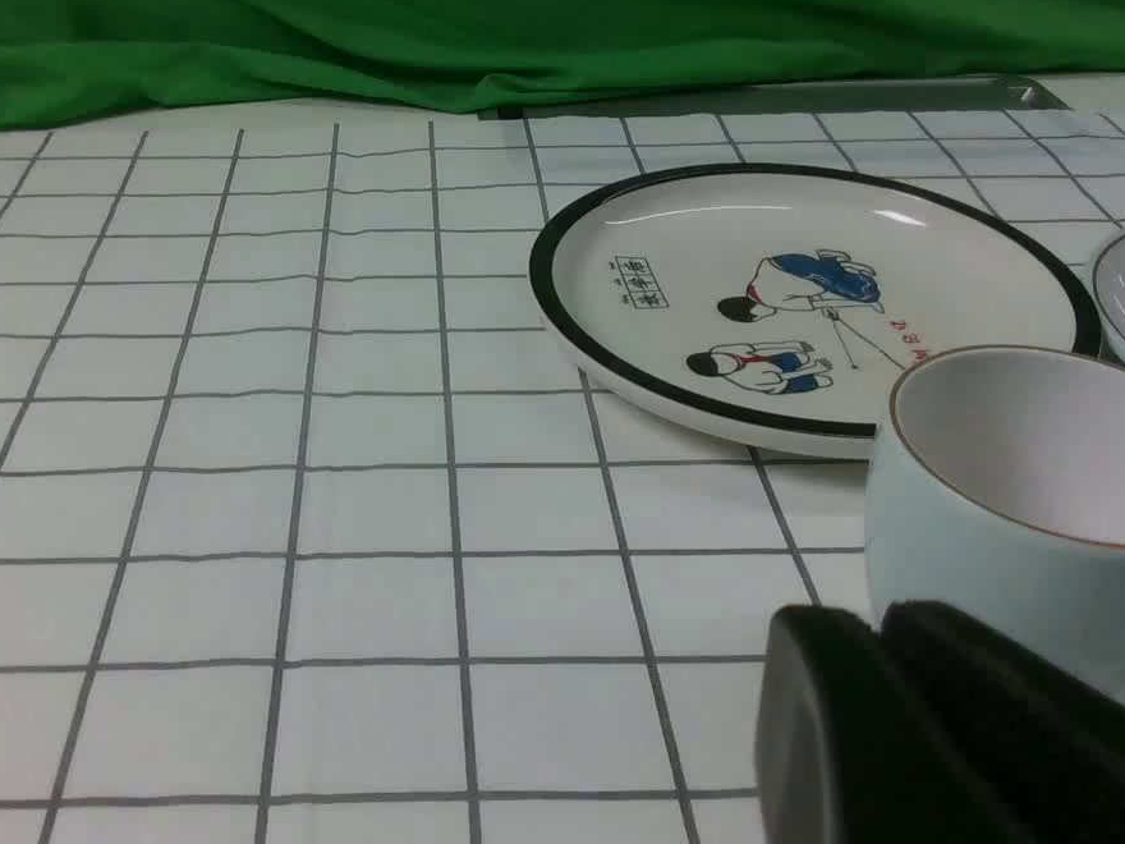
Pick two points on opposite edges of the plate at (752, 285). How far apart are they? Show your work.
True size ≈ 18.6 cm
Edges: (529, 271), (1096, 352)
Apparent size = √((1096 − 529)² + (352 − 271)²) = 573 px
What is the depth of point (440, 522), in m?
0.34
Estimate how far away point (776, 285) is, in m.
0.44
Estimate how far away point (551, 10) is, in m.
0.60
